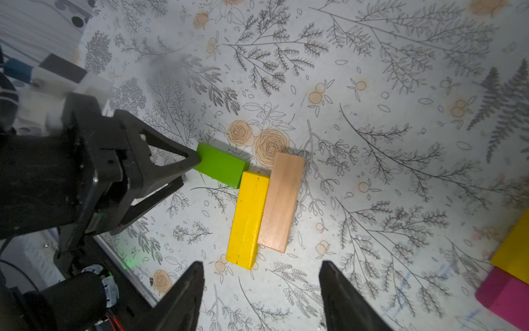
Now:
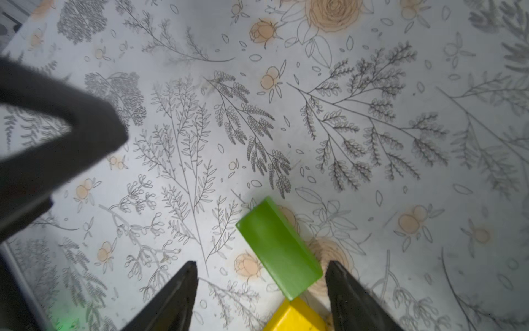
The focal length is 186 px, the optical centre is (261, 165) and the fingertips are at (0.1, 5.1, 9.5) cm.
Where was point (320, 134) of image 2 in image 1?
[248, 66]
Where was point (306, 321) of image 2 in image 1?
[255, 175]
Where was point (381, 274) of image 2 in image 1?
[307, 137]
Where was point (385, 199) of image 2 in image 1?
[297, 88]
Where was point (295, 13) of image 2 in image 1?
[216, 1]
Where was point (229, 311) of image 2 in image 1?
[222, 201]
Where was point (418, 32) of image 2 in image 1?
out of view
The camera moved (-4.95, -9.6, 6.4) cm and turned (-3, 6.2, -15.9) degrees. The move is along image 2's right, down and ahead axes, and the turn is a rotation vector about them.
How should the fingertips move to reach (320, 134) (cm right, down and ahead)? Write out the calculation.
In image 1: (248, 66)
Lens distortion: small, but non-square pixels can throw off triangulation
Depth by eye ≈ 13.8 cm
Right of the camera = (x - centre x) · depth / focal length = (320 - 261) · 13.8 / 186 = 4.4 cm
Down from the camera = (y - centre y) · depth / focal length = (134 - 165) · 13.8 / 186 = -2.3 cm
From the fingertips = (right, down, depth) - fingertips = (4.4, -2.3, 13.8) - (0.1, 5.1, 9.5) = (4.3, -7.4, 4.3) cm
Between the fingers? no
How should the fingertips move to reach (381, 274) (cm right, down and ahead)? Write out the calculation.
In image 1: (307, 137)
Lens distortion: small
With the camera's turn undone = (307, 137) rotated by (3, -6.2, 15.9) degrees = (294, 139)
Shift in y = 139 - 274 = -135 px
Pixels from centre = 139 - 165 = -26 px
Depth = (focal length · move down - pixels from centre · move ahead) / shift = (186 · (-9.6) - (-26) · 6.4) / (-135) = (-1785.6 - (-166.4)) / (-135) = -1619.2 / (-135) = 12.0 cm
Right of the camera ≈ 7.7 cm
Down from the camera ≈ 6.6 cm
From the fingertips = (right, down, depth) - fingertips = (7.7, 6.6, 12.0) - (0.1, 5.1, 9.5) = (7.6, 1.5, 2.5) cm
Between the fingers? no
